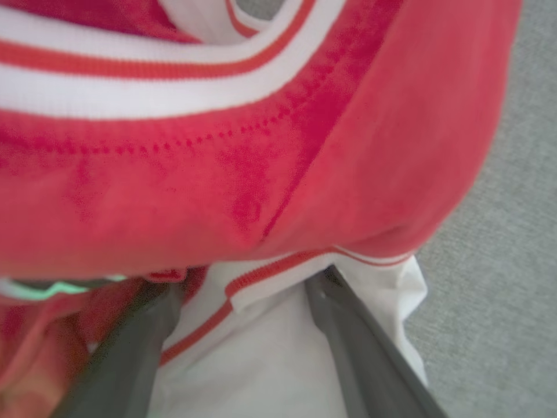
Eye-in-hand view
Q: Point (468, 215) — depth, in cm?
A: Around 8.2 cm
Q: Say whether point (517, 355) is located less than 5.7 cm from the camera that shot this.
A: No
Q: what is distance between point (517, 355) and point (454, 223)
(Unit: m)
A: Around 0.046 m
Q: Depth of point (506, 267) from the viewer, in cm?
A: Around 8.5 cm
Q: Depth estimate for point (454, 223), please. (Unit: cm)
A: Around 8.1 cm
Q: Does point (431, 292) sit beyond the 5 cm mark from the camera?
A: Yes
